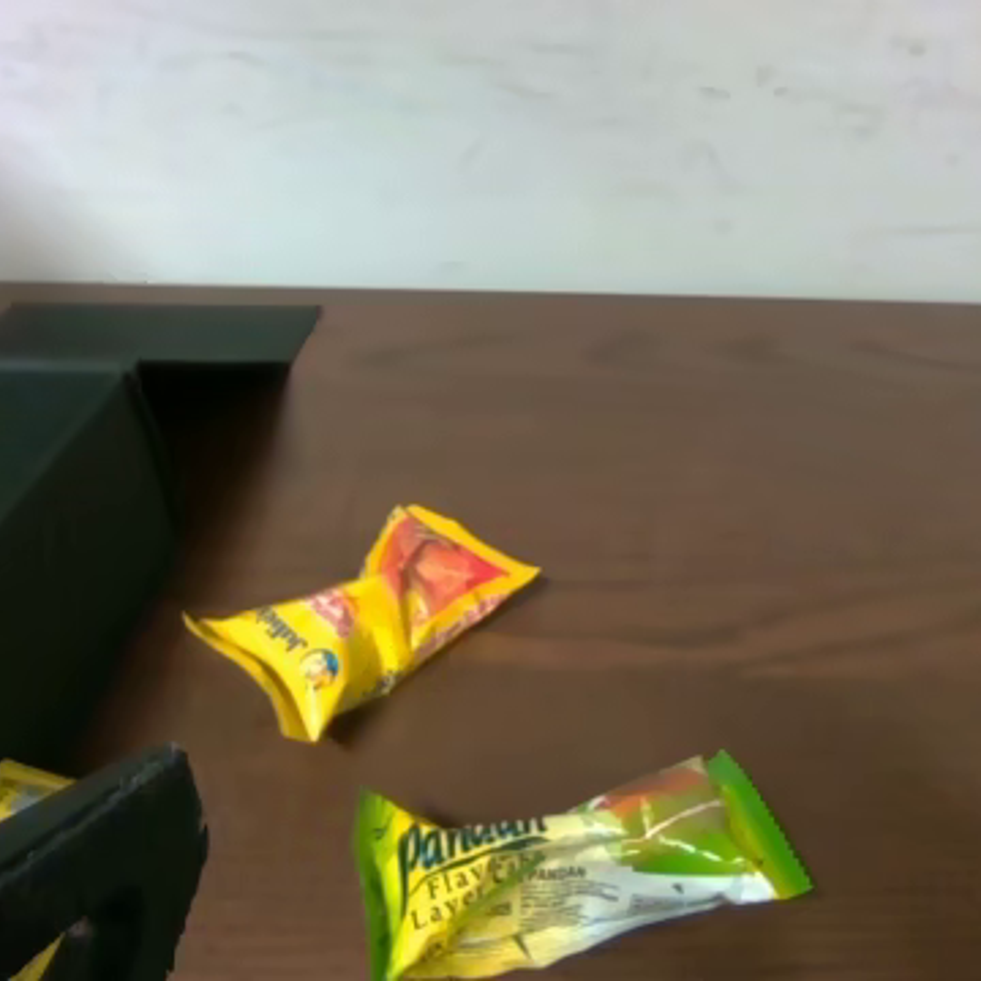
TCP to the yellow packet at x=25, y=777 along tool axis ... 122 millimeters
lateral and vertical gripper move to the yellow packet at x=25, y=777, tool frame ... 170 millimeters left, 110 millimeters down
